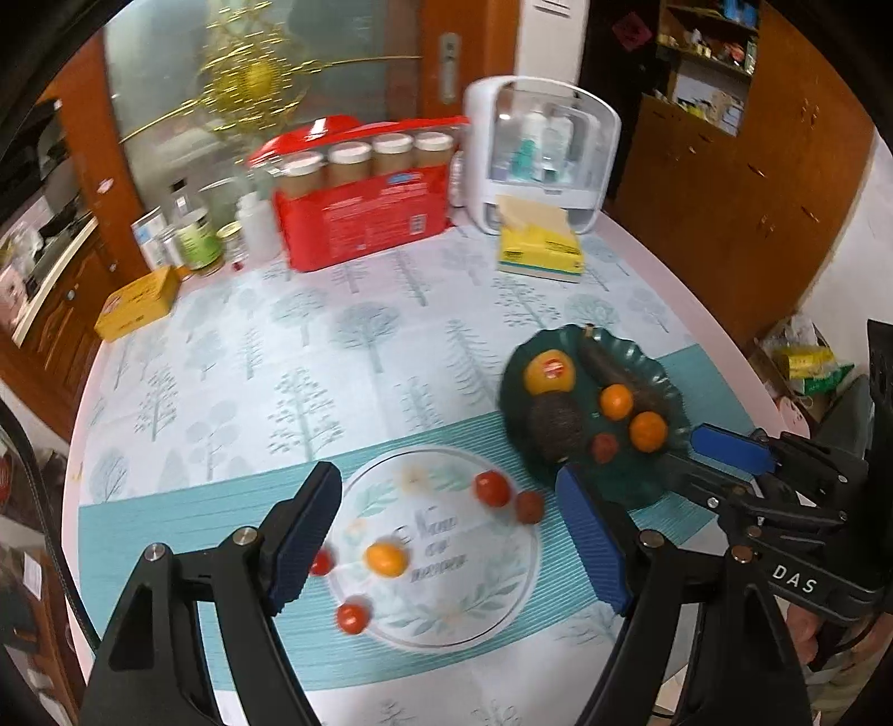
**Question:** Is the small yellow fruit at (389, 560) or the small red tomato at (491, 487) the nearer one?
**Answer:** Between the small yellow fruit at (389, 560) and the small red tomato at (491, 487), the one that comes first in depth is the small yellow fruit.

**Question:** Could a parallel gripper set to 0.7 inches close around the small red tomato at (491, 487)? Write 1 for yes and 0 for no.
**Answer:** 0

